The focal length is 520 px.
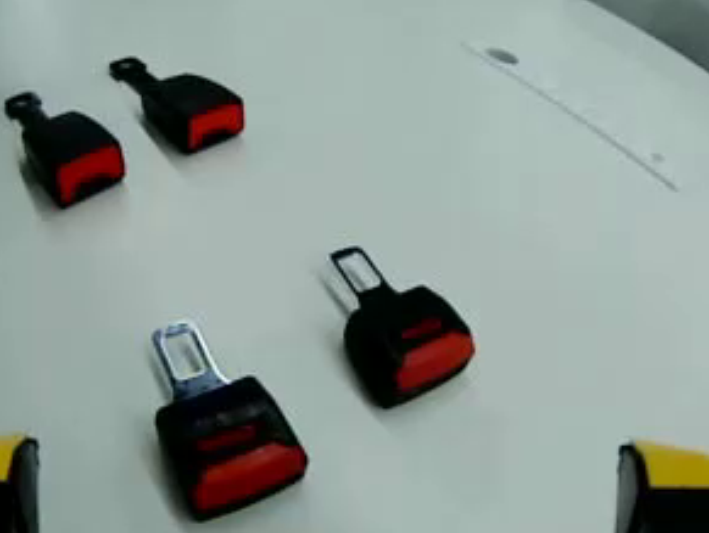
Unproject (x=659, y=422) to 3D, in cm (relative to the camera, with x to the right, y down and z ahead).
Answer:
(17.8, 9.2, 25.3)

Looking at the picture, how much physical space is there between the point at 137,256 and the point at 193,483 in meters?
0.120

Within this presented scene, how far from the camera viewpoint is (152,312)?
0.220 m

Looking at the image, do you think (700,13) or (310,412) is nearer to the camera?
(310,412)

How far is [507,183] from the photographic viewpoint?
0.347 meters

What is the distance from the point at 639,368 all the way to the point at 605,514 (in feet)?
0.322

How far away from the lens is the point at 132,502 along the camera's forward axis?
6.62 inches

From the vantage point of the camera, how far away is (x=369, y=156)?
326 mm

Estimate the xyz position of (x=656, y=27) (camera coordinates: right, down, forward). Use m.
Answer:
(0.660, -0.483, 0.876)

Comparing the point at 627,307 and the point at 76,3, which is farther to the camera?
the point at 76,3

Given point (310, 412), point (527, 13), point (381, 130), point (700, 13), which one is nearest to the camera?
point (310, 412)

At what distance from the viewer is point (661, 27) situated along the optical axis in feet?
2.861

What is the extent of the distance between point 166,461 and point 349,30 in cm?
39.6

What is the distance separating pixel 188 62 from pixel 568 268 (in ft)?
0.998

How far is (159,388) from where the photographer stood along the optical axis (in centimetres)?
19.9

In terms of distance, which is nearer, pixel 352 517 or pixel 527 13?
pixel 352 517

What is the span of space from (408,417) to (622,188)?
29.4cm

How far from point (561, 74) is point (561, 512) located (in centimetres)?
45.8

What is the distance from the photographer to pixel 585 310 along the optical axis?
0.291m

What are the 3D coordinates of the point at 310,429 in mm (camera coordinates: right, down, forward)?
(-17, 68, 207)

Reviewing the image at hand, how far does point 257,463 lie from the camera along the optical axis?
0.173m

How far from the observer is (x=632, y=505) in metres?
0.090

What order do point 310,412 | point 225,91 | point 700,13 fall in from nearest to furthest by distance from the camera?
point 310,412, point 225,91, point 700,13
